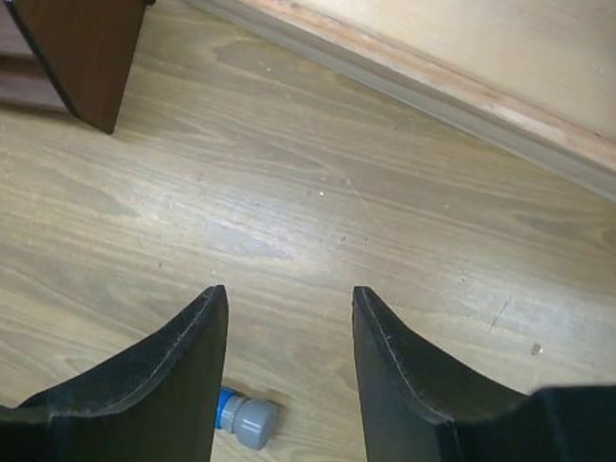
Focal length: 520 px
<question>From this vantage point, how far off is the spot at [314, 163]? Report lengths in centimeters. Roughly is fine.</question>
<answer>41 cm or so.</answer>
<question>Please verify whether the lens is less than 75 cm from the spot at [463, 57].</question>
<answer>yes</answer>
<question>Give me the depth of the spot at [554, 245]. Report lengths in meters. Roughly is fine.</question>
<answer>I'd say 0.36 m.</answer>
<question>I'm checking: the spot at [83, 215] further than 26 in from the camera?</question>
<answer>no</answer>
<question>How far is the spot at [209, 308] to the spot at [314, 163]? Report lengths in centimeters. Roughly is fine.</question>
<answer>About 29 cm apart.</answer>
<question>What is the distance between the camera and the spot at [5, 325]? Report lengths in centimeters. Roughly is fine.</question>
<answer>Approximately 44 cm.</answer>
